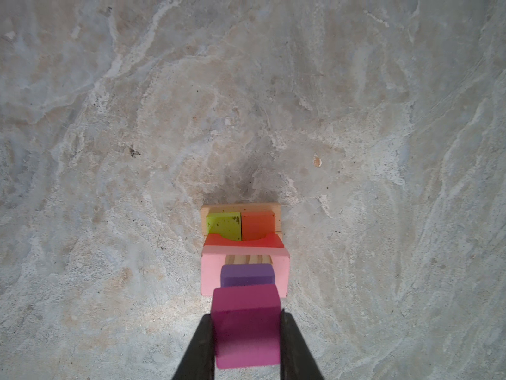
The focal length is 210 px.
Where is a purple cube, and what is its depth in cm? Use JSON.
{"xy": [247, 275], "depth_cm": 11.6}
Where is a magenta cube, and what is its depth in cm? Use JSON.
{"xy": [247, 332], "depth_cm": 9.1}
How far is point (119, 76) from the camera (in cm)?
19.0
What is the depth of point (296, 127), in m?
0.204
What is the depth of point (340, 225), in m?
0.221
